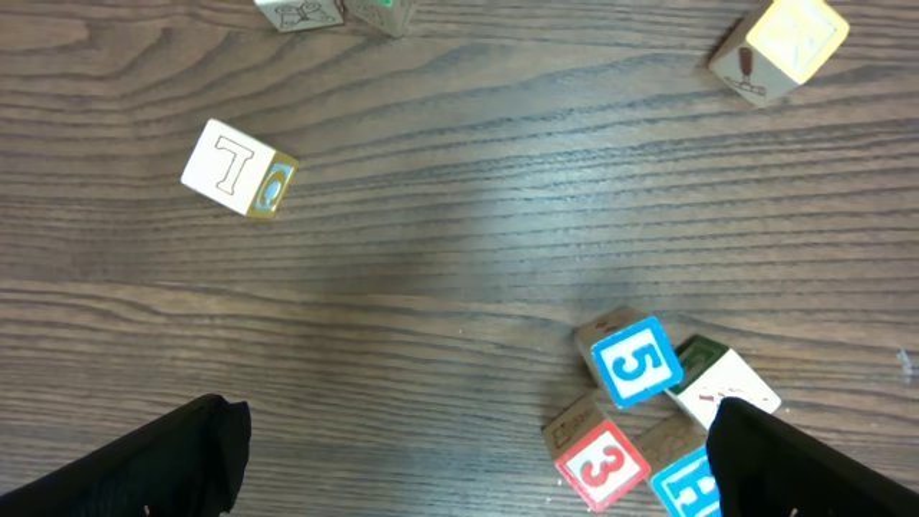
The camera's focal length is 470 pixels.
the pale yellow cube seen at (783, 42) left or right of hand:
Right
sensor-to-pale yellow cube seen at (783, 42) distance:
7.2 inches
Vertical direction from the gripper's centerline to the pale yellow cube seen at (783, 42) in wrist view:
Up
